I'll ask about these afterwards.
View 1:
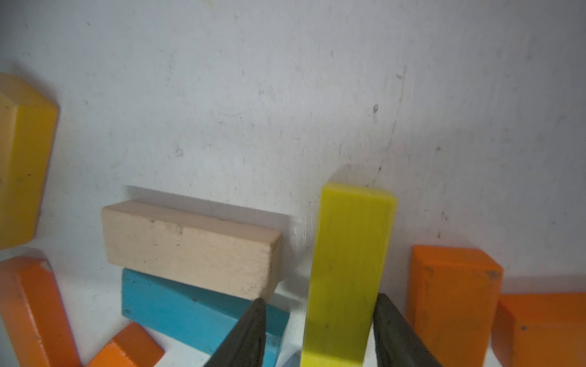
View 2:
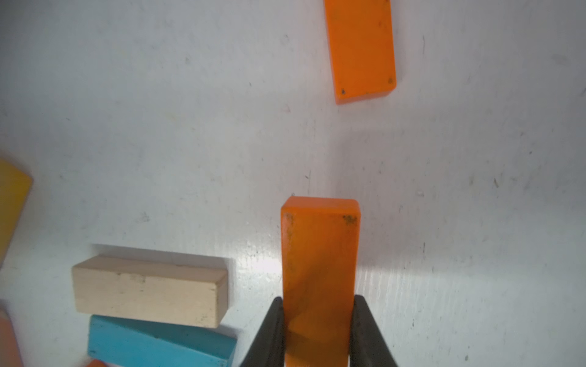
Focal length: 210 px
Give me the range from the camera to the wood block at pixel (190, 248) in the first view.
I'd estimate 96 mm.
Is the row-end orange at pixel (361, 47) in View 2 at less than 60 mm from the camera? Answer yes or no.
no
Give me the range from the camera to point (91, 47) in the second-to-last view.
It's about 96 mm away.
